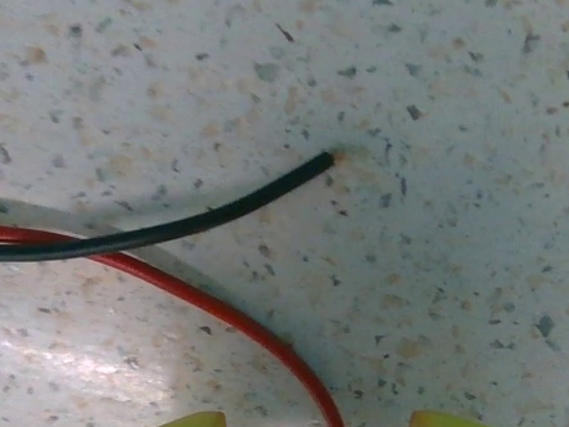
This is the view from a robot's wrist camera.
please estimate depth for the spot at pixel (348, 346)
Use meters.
0.098 m.

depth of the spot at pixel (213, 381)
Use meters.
0.101 m.

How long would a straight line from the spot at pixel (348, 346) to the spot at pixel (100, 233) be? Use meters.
0.053 m.

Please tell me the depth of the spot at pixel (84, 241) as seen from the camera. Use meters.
0.095 m.

